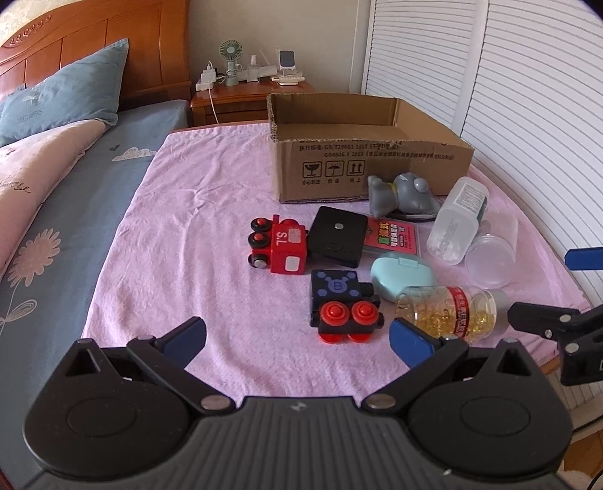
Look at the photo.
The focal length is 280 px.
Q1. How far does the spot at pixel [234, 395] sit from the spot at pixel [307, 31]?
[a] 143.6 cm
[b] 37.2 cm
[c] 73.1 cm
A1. [a]

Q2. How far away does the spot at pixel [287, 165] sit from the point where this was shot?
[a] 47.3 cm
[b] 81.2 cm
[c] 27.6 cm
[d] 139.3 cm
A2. [c]

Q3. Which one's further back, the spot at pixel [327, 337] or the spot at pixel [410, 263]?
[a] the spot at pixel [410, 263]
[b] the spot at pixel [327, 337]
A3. [a]

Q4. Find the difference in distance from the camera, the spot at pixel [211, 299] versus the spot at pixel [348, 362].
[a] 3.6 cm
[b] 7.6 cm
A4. [a]

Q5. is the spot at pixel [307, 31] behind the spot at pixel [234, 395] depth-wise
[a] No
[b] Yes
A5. [b]

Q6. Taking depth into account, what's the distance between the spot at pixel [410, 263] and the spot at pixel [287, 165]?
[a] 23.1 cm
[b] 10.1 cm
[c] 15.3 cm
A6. [c]

